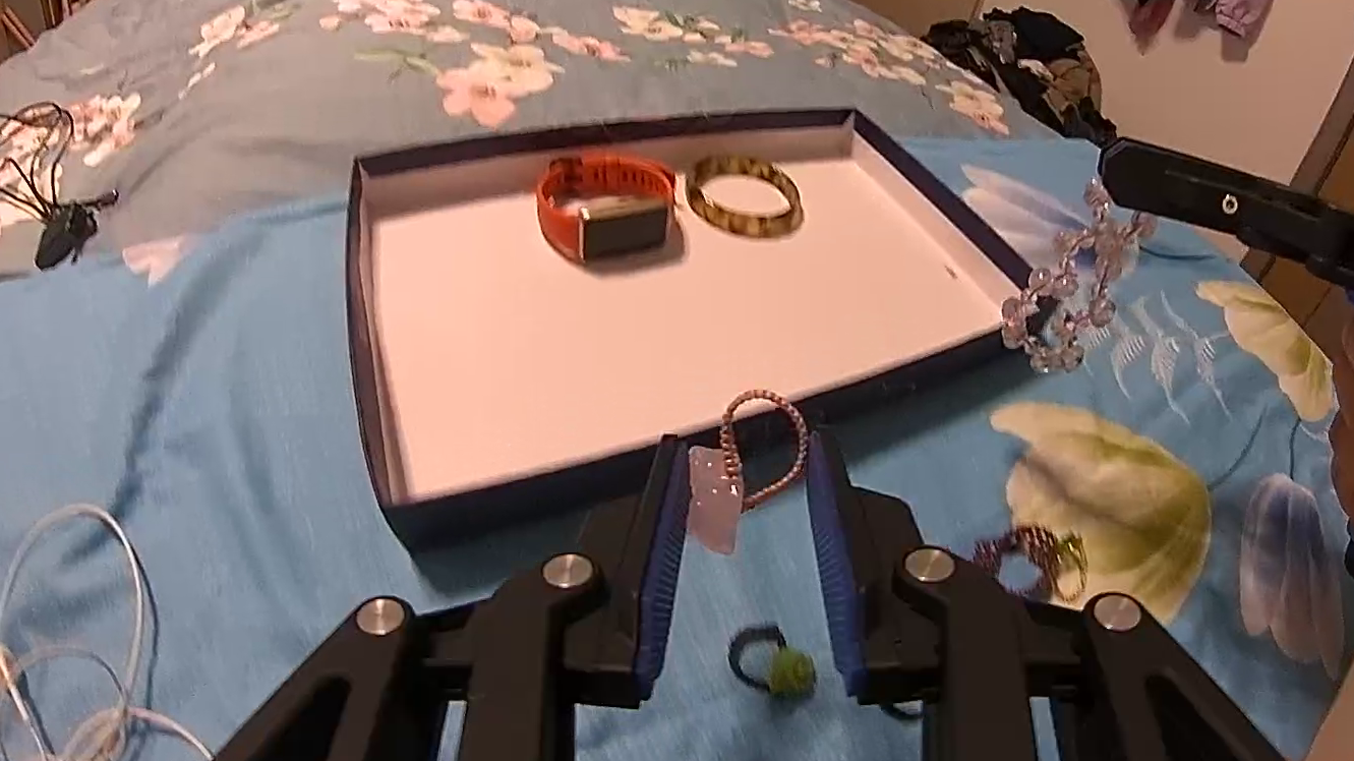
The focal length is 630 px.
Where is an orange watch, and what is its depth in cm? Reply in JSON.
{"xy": [634, 223], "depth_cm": 27.4}
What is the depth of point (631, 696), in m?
0.066
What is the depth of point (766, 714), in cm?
15.0
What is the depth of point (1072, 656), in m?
0.061
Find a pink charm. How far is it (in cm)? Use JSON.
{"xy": [718, 493], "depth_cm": 12.8}
